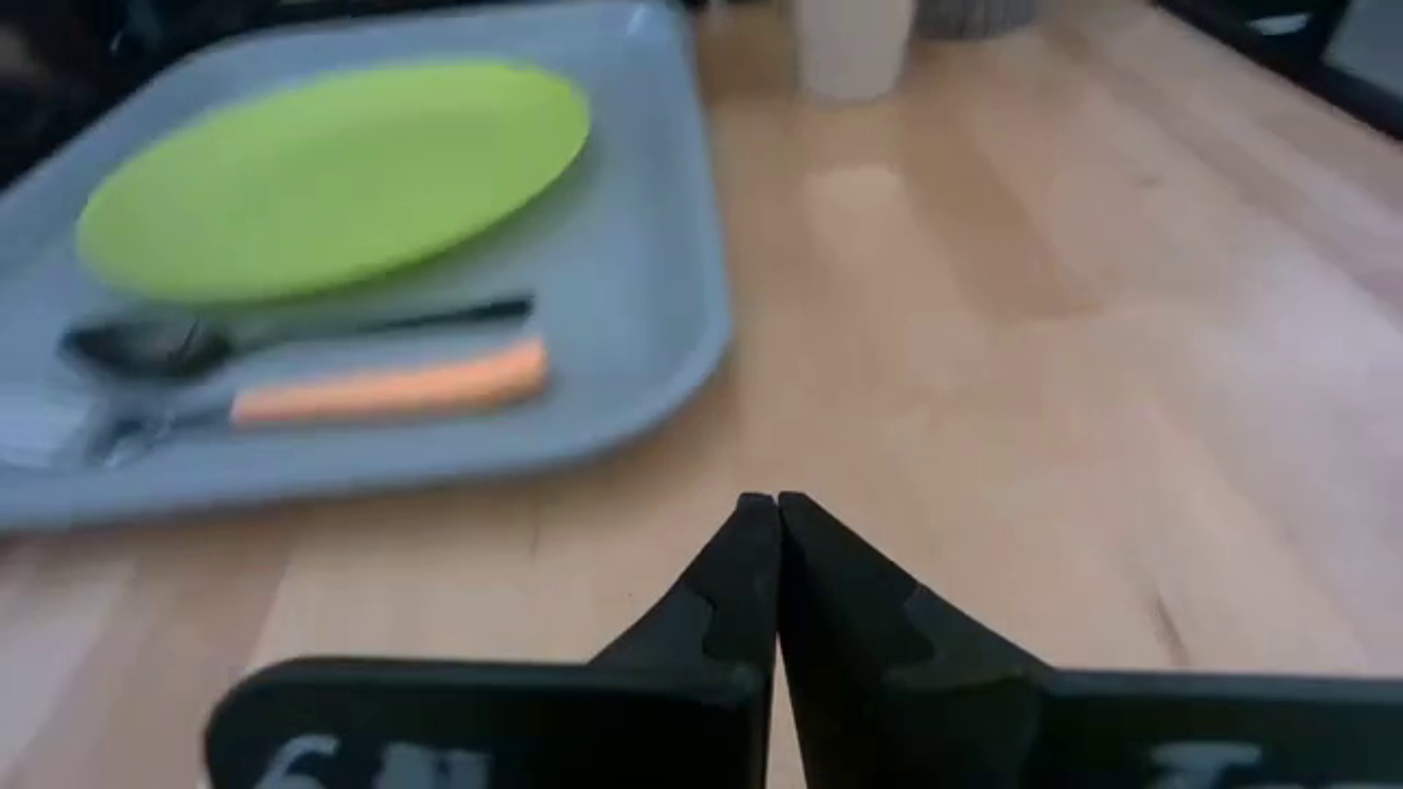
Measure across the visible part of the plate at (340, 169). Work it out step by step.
Real size ≈ 24.6 cm
Opposite edges: (84, 259), (586, 101)
Size in the image = √((586 − 84)² + (259 − 101)²) = 526 px
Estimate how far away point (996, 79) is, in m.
0.435
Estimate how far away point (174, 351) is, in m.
0.266
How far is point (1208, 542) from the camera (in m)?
0.212
